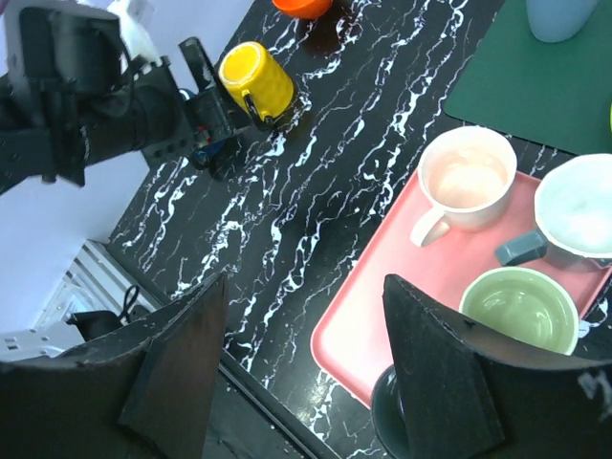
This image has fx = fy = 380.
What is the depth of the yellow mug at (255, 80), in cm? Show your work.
Real span ≈ 11.5 cm
Opposite edges: (230, 50), (282, 112)
Span in pixels = √((282 − 230)² + (112 − 50)²) = 81 px
Distance = focal length × real span ÷ span in pixels = 380 × 11.5 ÷ 81 = 54.0 cm
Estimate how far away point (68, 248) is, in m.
0.691
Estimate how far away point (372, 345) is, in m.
0.431
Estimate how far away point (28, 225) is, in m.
0.621
